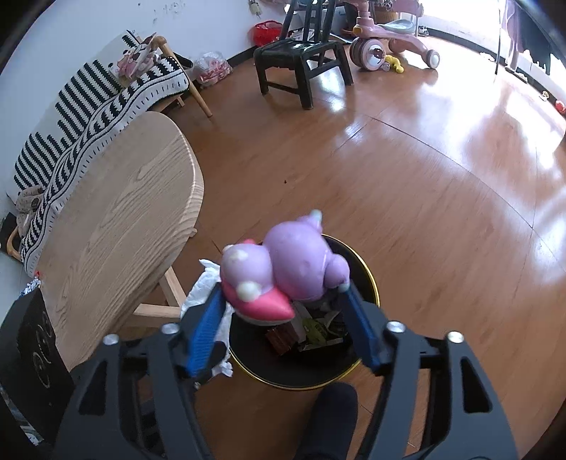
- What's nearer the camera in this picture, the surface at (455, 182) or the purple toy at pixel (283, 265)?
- The purple toy at pixel (283, 265)
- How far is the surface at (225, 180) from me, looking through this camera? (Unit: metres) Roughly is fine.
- 0.84 m
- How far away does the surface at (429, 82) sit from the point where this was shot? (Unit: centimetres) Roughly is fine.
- 84 cm
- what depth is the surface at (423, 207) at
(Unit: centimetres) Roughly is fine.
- 56 cm
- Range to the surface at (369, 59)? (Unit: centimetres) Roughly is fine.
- 90 cm
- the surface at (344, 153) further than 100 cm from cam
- No
